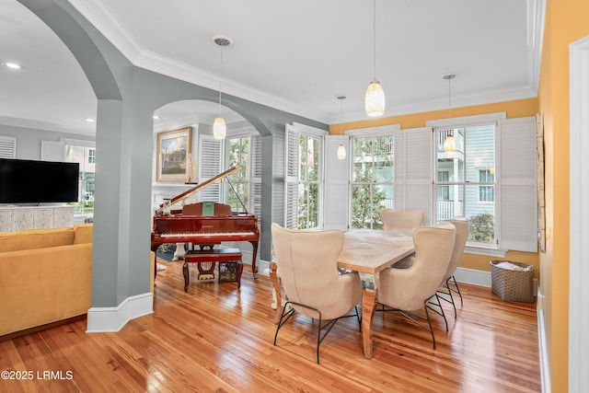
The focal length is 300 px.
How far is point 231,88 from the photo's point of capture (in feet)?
12.9

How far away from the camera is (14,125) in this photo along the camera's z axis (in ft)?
19.5

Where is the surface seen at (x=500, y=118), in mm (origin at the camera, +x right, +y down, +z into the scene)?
(2810, -1069, 4090)

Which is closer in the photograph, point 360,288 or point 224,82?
point 360,288

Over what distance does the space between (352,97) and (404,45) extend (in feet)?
5.31

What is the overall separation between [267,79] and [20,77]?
3.18 meters

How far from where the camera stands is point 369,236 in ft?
11.5

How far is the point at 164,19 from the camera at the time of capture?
2482 millimetres

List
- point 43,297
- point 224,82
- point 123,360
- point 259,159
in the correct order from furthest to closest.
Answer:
point 259,159, point 224,82, point 43,297, point 123,360

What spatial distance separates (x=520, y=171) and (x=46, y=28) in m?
5.46

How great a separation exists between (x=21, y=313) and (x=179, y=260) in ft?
9.71

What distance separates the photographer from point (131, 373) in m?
2.11

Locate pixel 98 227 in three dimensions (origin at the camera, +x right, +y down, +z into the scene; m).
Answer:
(-1.80, 0.29, 2.75)

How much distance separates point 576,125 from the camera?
1379 millimetres

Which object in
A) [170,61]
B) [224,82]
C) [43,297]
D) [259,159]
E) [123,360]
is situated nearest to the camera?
[123,360]

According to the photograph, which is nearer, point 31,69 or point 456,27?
point 456,27

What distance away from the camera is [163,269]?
15.6ft

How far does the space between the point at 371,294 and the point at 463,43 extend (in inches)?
97.2

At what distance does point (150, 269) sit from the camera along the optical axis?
3.21 metres

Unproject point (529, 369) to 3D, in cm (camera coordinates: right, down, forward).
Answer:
(172, 127, 219)

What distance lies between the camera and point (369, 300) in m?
2.30

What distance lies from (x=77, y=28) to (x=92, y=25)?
16 centimetres
